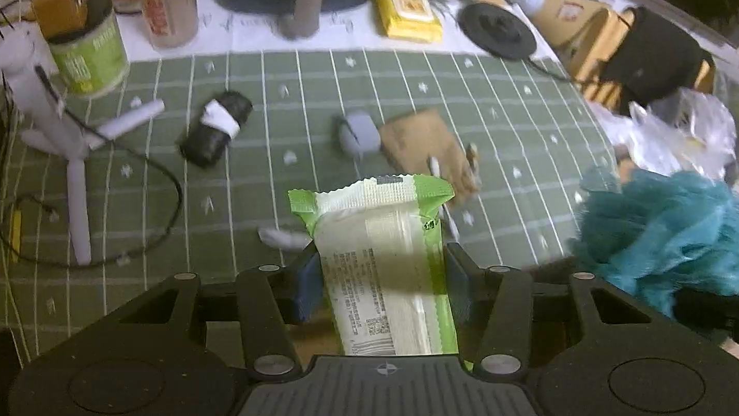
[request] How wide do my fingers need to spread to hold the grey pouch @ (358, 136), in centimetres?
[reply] roughly 4.9 centimetres
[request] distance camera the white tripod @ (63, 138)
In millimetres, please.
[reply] roughly 288 millimetres
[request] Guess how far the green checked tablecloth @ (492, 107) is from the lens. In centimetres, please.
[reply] roughly 55.2 centimetres
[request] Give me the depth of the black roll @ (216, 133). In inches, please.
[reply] roughly 15.1 inches
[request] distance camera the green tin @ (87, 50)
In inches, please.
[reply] roughly 13.0 inches
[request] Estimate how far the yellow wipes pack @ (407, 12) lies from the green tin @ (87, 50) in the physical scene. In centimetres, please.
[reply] roughly 45.2 centimetres
